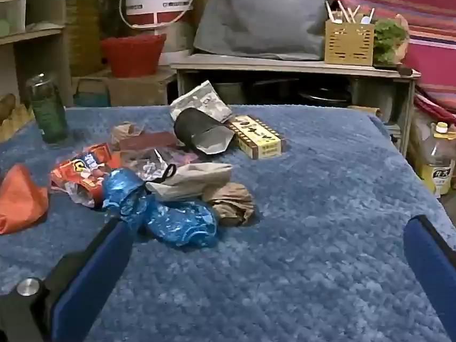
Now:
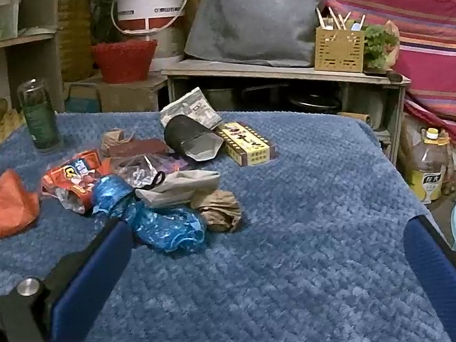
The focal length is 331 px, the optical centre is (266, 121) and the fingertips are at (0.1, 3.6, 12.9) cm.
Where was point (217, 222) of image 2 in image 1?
[229, 215]
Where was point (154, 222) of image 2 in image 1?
[166, 216]
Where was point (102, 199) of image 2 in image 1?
[112, 193]
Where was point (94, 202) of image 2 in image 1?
[104, 196]
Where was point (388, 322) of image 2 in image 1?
[402, 316]
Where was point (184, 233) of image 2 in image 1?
[196, 226]
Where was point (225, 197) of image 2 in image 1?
[237, 190]
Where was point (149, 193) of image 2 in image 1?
[160, 186]
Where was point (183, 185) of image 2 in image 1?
[194, 178]
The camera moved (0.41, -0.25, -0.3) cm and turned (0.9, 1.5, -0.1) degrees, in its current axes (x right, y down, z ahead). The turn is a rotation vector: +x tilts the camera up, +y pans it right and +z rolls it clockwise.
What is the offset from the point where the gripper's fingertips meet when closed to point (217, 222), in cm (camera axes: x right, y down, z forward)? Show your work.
Match in image 1: (229, 215)
Lens distortion: small
With the camera's turn undone = (229, 215) rotated by (-0.9, -1.5, 0.1) degrees = (220, 221)
Shift in x = 220 - 217 = 3 px, too small to triangulate
Depth by eye ≈ 31.2 cm
Right of the camera ≈ -4.8 cm
Down from the camera ≈ 9.9 cm
Offset = (right, down, depth) - fingertips = (-4.8, 9.9, 31.2) - (0.1, 3.6, 12.9) = (-4.9, 6.3, 18.3) cm
Would the fingertips close on that exact spot? no
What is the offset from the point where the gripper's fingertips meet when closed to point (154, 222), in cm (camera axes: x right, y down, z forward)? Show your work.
Match in image 1: (166, 216)
Lens distortion: too large to triangulate
Depth by eye ≈ 28.8 cm
Right of the camera ≈ -10.5 cm
Down from the camera ≈ 9.6 cm
Offset = (right, down, depth) - fingertips = (-10.5, 9.6, 28.8) - (0.1, 3.6, 12.9) = (-10.6, 6.0, 15.9) cm
Would the fingertips close on that exact spot? no
